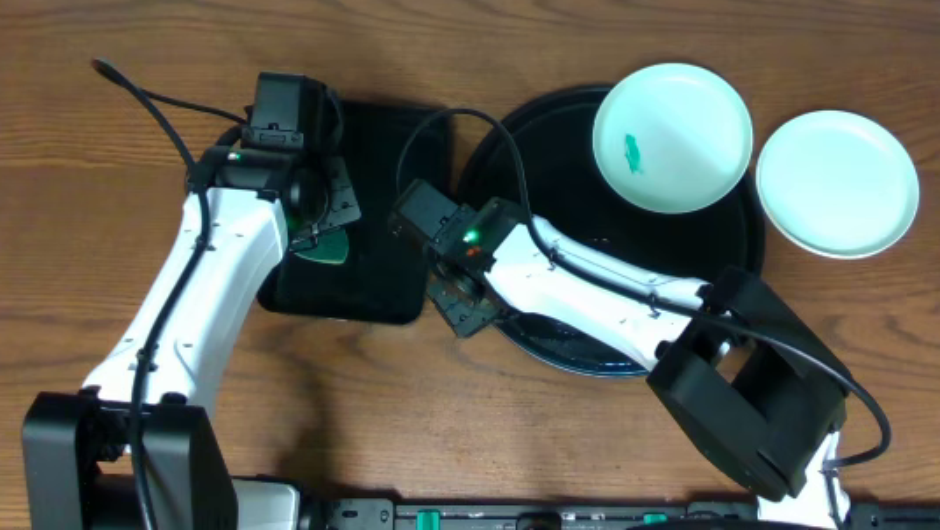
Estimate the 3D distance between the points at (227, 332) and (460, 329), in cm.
32.9
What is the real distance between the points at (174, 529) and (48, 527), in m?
0.070
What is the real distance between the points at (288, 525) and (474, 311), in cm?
26.3
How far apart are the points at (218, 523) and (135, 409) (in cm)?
8.6
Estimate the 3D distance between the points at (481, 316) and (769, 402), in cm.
36.1
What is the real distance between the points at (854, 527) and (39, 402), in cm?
63.3
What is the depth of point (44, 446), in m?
0.415
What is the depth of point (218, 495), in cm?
45.6
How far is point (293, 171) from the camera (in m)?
0.596
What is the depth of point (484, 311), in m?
0.800
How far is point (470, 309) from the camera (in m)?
0.807
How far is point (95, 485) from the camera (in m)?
0.457
